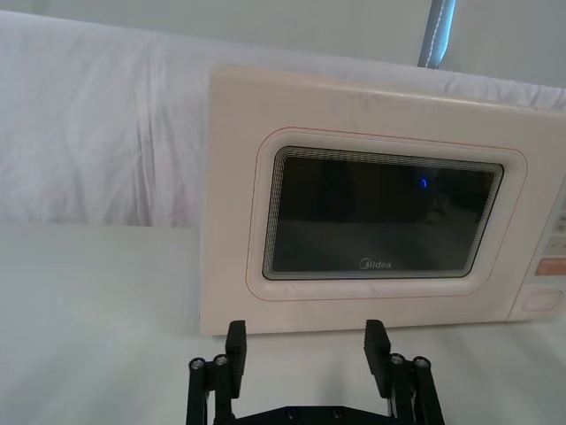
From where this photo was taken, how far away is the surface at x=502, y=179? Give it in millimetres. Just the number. 340
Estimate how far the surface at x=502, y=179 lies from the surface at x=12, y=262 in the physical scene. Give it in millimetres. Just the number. 572
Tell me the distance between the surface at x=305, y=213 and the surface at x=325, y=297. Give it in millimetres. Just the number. 90
